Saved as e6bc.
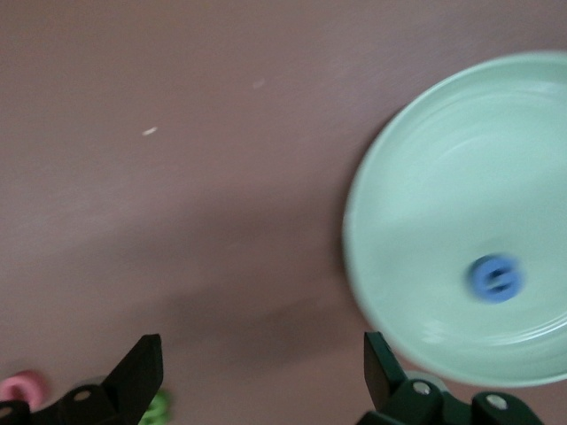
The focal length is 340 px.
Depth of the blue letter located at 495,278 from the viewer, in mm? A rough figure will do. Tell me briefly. Estimated at 222 millimeters.
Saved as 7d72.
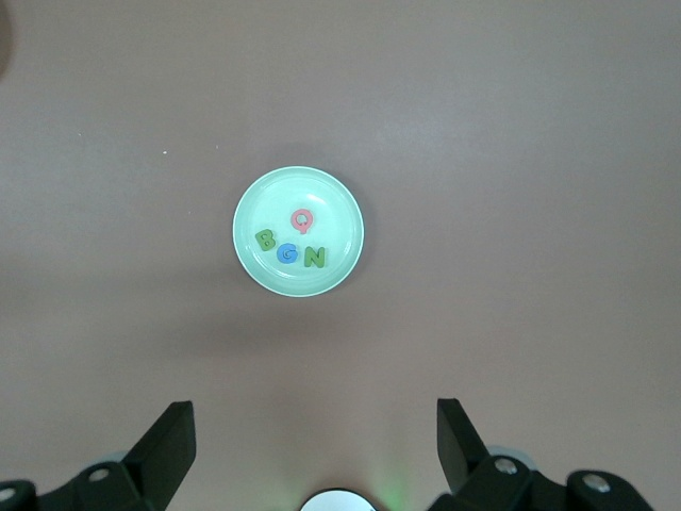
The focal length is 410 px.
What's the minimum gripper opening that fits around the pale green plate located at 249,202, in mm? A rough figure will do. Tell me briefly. Something like 200 millimeters.
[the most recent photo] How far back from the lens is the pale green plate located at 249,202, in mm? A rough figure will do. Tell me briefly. Estimated at 626 millimeters.
